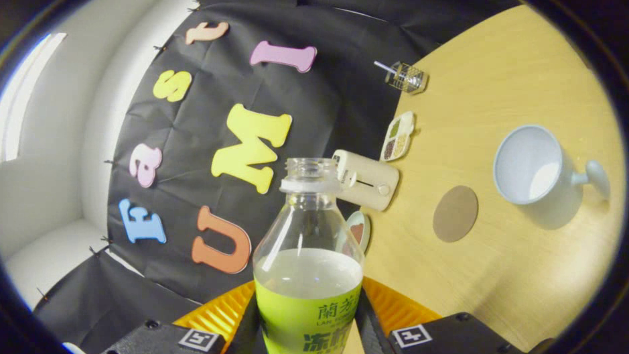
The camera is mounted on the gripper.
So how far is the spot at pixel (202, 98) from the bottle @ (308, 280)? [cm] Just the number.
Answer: 103.1
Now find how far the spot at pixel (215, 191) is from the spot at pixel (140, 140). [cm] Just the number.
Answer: 60.5
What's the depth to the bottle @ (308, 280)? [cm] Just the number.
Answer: 9.2
